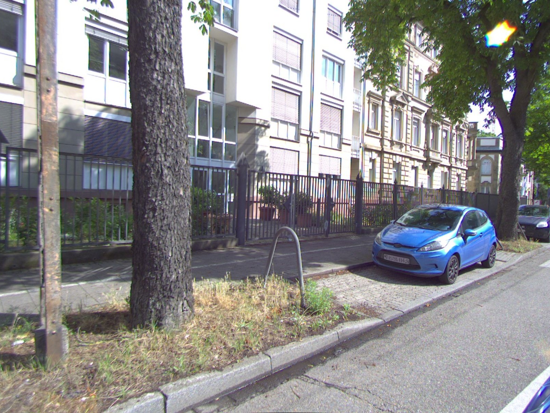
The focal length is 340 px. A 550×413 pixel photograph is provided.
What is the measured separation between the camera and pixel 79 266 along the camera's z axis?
20.8 feet

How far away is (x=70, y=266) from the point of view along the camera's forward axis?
620 cm

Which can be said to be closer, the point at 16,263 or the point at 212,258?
the point at 16,263

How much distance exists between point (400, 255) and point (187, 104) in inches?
194

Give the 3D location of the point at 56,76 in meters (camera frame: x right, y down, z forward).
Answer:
(-1.65, -0.94, 2.66)

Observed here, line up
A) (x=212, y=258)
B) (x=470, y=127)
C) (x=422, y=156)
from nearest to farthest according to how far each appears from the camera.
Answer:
(x=212, y=258) < (x=422, y=156) < (x=470, y=127)

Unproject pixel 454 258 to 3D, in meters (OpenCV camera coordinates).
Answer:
(3.46, 0.96, 6.43)

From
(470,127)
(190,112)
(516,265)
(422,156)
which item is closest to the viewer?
(190,112)

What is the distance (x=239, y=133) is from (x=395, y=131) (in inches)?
557

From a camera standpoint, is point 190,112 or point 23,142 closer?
point 190,112

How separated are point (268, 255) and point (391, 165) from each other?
63.9 feet

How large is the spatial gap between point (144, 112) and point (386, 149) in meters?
23.0

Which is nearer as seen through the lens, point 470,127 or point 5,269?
point 5,269

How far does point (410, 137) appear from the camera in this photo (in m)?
26.8

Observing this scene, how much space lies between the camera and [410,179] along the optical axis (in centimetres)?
2705

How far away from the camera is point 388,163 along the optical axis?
965 inches

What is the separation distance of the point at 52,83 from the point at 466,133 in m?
38.7

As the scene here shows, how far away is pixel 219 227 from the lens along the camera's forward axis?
356 inches

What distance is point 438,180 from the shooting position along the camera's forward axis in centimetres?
3052

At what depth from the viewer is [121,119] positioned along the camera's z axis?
12584 millimetres

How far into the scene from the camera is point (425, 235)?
6582 millimetres

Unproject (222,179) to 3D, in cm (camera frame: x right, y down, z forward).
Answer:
(-133, -66, 882)

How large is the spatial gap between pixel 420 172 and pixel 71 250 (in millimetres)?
27171
